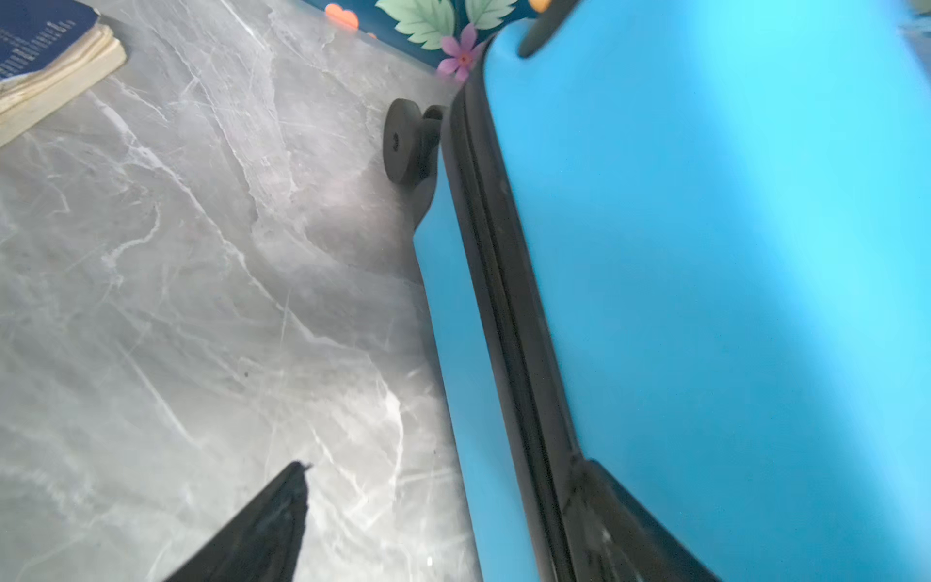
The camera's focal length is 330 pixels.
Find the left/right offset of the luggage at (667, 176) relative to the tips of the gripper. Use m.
Right by 0.056 m

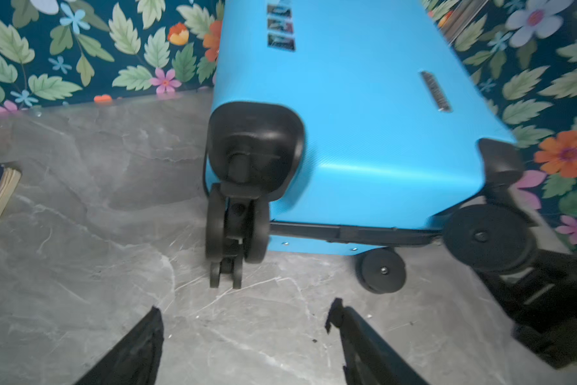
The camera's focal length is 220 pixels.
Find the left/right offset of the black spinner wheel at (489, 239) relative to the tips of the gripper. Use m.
Right by 0.200 m

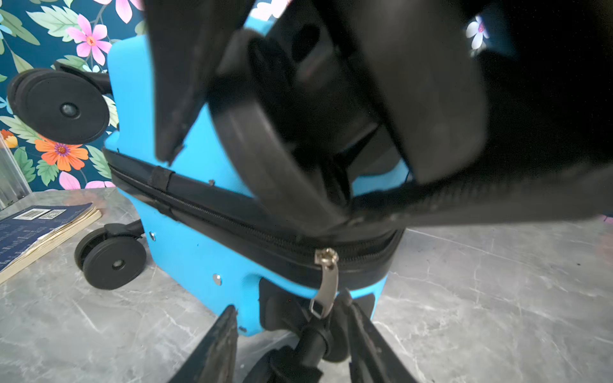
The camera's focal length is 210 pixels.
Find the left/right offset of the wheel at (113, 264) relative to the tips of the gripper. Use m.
Left by 0.198 m

